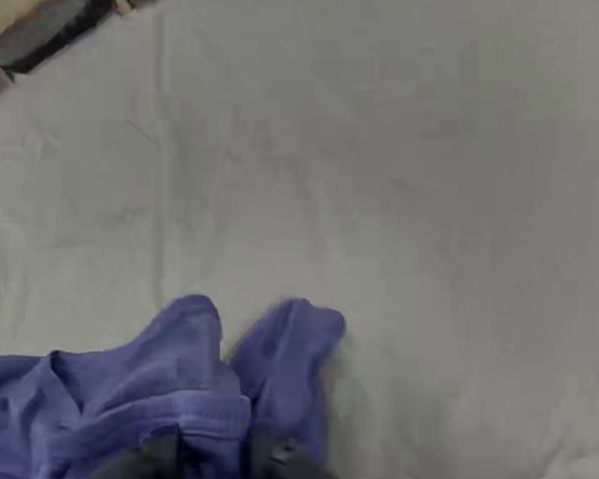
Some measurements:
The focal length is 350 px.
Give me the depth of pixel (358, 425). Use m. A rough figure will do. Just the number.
0.17
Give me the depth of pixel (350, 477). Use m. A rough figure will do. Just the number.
0.15
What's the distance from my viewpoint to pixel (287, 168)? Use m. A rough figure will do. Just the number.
0.28
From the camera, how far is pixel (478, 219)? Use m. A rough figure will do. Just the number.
0.23
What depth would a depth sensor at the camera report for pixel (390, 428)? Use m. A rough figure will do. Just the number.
0.16
